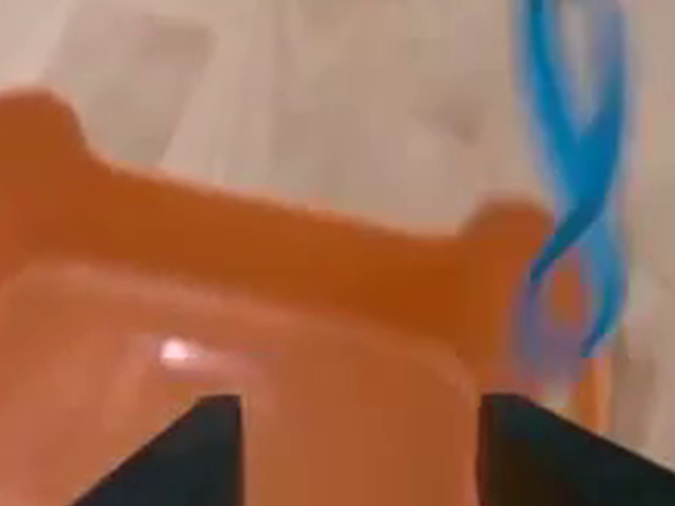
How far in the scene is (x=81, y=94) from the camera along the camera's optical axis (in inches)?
12.47

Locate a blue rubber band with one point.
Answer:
[574,84]

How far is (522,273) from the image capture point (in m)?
0.241

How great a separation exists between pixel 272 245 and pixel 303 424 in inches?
1.84

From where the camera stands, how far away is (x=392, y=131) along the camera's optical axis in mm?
327

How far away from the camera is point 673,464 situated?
26.9cm

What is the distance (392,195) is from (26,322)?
0.385 ft

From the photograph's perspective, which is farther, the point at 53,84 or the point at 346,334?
the point at 53,84

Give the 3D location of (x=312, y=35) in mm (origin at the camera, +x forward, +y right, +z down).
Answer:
(350, -9, -75)

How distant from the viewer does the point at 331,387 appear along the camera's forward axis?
263mm

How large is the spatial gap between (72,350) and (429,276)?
3.71 inches

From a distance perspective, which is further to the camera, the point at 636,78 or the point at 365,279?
the point at 636,78

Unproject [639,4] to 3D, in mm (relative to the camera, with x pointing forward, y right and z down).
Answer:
(388, 113, -93)

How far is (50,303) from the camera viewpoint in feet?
0.859

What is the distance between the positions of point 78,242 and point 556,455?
0.198m

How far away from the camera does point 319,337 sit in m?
0.270

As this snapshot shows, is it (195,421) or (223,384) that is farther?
(223,384)

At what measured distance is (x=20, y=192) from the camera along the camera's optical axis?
0.246 metres
